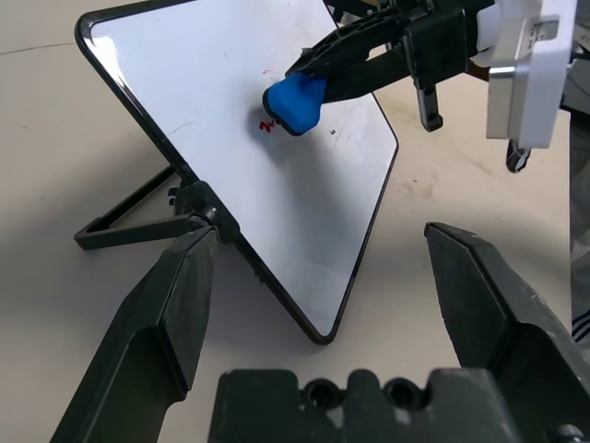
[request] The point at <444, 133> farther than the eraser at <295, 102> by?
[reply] 143 mm
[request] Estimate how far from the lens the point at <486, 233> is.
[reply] 191 mm
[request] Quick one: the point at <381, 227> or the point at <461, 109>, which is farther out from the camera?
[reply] the point at <461, 109>
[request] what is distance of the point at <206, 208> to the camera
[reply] 95 mm
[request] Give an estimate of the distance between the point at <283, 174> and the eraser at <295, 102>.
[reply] 25 mm
